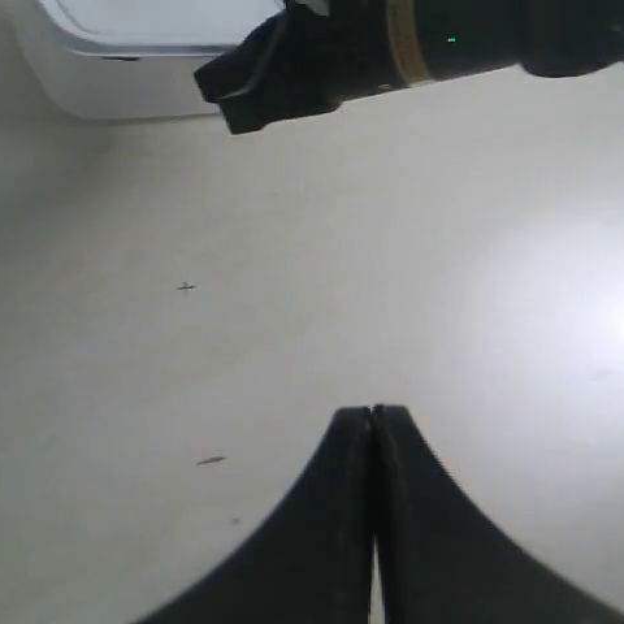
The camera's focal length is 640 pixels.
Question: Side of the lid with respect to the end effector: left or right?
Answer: Left

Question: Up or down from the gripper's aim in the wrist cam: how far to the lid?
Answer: Up by 7.3 cm

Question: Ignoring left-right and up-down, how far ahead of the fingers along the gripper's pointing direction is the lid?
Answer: 27.6 cm

